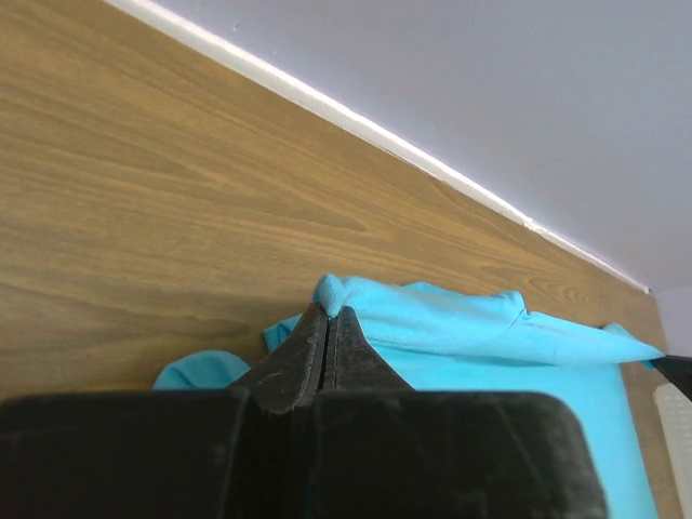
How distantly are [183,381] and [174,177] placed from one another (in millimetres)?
97

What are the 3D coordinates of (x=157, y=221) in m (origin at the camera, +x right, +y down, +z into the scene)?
(-0.088, -0.020, 0.193)

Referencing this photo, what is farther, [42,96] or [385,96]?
[385,96]

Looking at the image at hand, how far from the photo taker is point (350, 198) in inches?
11.39

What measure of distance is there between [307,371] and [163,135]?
0.168m

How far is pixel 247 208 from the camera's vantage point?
22.8 centimetres

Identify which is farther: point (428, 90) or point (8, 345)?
point (428, 90)

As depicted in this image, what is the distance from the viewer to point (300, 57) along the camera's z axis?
0.903 ft

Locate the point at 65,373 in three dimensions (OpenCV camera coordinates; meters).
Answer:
(-0.105, 0.040, 0.155)

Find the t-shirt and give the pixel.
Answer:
(465,330)

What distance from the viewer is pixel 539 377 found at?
0.402 metres

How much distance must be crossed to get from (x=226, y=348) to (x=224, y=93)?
5.59 inches

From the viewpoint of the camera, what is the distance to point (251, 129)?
245 millimetres

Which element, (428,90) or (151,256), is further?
(428,90)

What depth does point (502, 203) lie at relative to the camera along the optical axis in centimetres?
47.3

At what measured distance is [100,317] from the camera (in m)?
0.167

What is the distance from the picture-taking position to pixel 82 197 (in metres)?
0.174

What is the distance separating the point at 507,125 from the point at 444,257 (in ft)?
0.403
